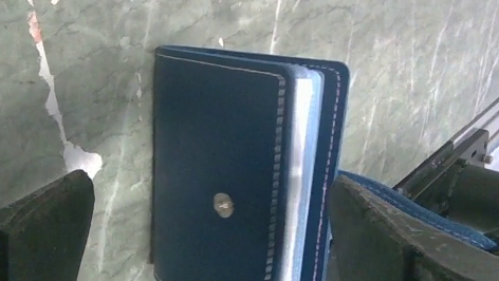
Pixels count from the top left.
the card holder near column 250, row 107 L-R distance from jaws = Right: 1.3 centimeters
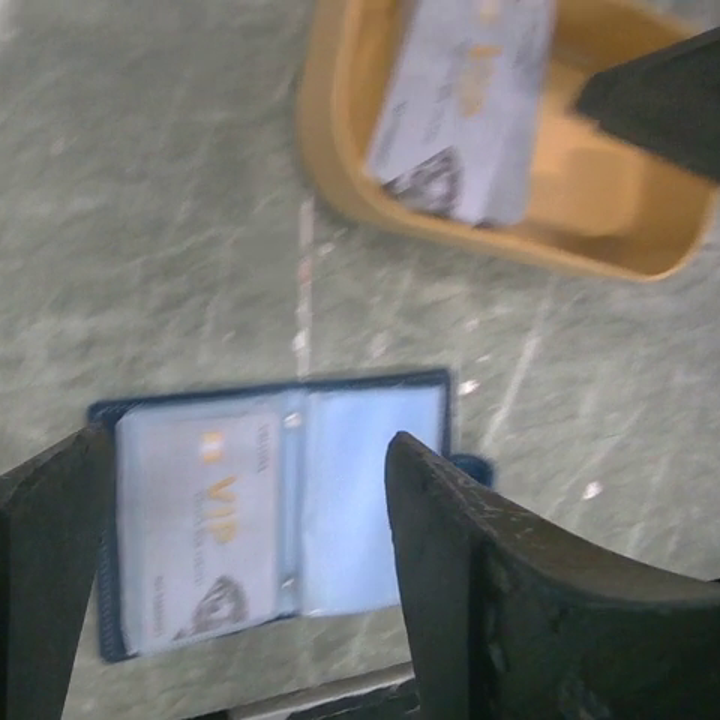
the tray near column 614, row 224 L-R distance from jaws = Right: 16.7 centimeters
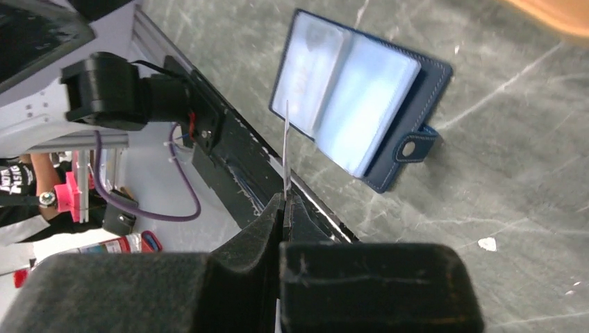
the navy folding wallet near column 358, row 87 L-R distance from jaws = Right: 5.0 centimeters
